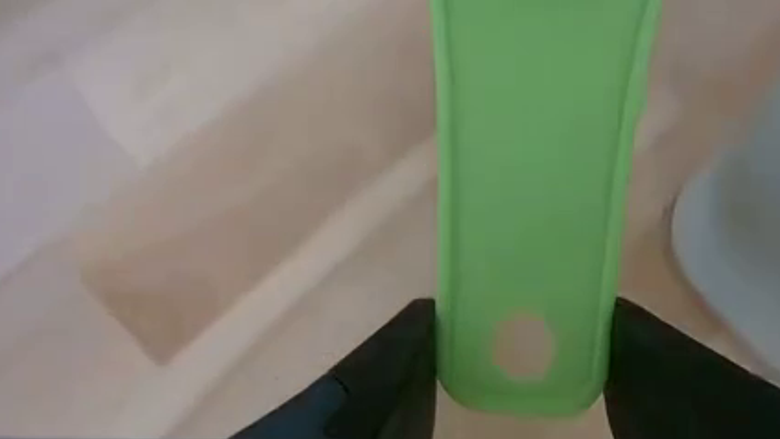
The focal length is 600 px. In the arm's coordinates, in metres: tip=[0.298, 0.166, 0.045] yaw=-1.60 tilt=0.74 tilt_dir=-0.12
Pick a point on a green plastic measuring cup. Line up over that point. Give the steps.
Green plastic measuring cup: pixel (539, 137)
Going straight down, the gripper lands at: (516, 319)
Error right in the image ≈ -0.001 m
Error up in the image ≈ 0.023 m
Image right, in the arm's axes = (cos(yaw), sin(yaw)) = (cos(-1.60), sin(-1.60)) = (-0.029, -1.000)
Image up, in the arm's axes = (-sin(yaw), cos(yaw)) = (1.000, -0.029)
Move = error right × image right + error up × image up = -0.001 × (-0.029, -1.000) + 0.023 × (1.000, -0.029) = (0.023, 0.000) m
Goal = tip + move = (0.298, 0.166) + (0.023, 0.000) = (0.321, 0.166) m
Distance to move = √(0.023² + 0.000²) = 0.023 m
Lined up already (within 0.02 m)? 0.023 ≥ 0.02, so no
